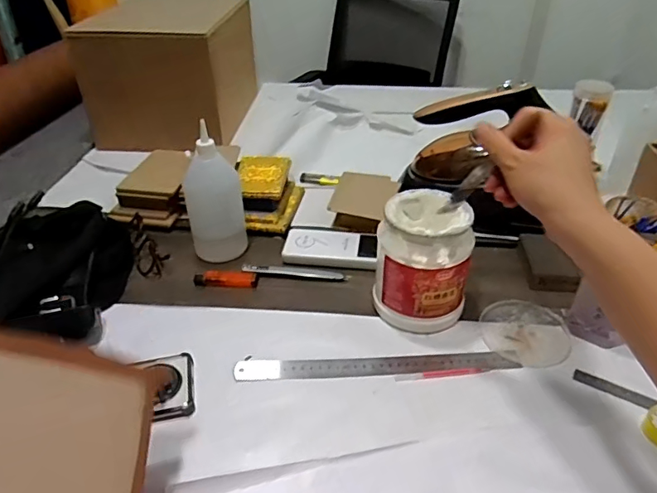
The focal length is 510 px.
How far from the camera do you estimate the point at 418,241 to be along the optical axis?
55.4 cm

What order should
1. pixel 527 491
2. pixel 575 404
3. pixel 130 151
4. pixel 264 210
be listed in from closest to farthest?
pixel 527 491 < pixel 575 404 < pixel 264 210 < pixel 130 151

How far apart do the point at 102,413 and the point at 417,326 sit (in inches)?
14.16

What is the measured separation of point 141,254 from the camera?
74.9cm

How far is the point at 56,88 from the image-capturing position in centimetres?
112.9

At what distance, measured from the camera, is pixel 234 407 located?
54.0 cm

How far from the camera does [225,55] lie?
0.986 metres

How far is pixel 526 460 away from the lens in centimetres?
47.4

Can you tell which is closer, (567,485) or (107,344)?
(567,485)

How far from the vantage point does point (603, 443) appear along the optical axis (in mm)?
493

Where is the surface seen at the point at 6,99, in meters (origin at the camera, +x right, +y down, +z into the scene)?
(-0.643, -0.294, 1.019)

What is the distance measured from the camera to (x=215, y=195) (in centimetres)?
70.1

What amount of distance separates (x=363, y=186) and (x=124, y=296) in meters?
0.389

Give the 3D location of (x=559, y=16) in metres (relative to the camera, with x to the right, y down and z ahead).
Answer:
(0.764, -0.761, 1.674)

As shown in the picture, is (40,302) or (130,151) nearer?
(40,302)

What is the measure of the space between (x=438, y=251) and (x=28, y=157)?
33.68 inches

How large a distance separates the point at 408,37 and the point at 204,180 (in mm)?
1418

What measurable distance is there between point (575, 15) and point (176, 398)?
172.6 cm

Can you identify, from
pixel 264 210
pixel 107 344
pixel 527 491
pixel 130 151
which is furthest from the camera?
pixel 130 151

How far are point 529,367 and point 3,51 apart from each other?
83.17 inches

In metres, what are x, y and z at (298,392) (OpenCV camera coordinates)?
(-0.032, 0.159, 0.553)

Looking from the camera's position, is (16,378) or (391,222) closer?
(16,378)

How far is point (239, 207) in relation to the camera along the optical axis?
720 millimetres
